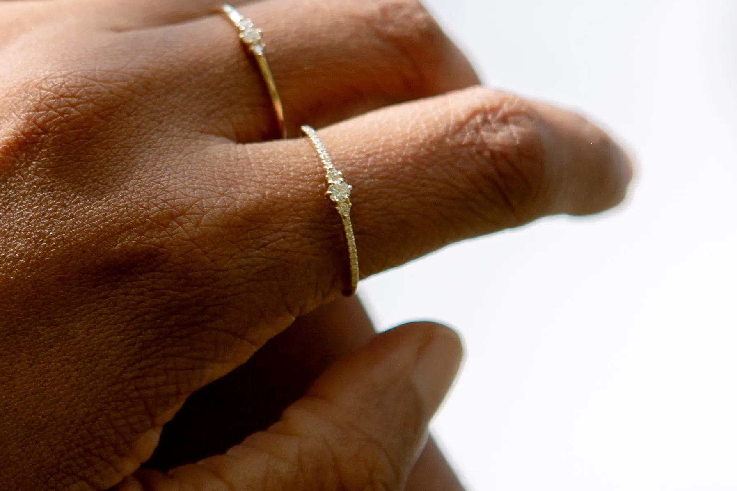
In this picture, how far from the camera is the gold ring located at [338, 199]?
About 28.6 centimetres.
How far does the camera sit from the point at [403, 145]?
29.4 centimetres from the camera.
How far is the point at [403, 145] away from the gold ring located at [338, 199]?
Best guess: 1.4 centimetres.
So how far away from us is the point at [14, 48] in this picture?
Estimated at 29.4 centimetres.
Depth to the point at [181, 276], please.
Roughly 27.9 centimetres from the viewpoint.
